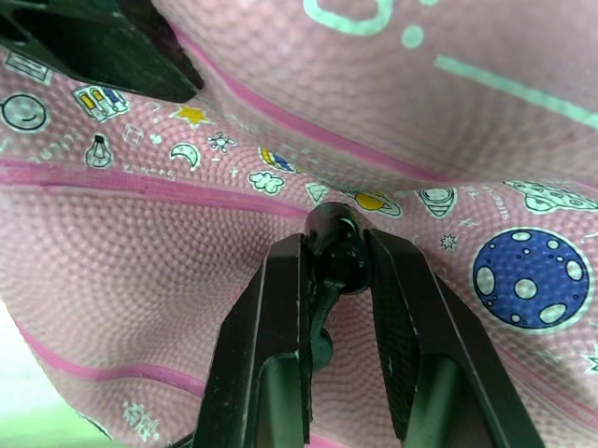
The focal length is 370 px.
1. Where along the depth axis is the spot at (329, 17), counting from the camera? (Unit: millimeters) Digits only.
52
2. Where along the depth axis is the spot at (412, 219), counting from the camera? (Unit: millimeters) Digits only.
108
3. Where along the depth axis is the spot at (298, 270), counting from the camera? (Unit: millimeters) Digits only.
77
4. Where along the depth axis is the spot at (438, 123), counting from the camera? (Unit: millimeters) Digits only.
58
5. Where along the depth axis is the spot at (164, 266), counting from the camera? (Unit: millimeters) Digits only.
89
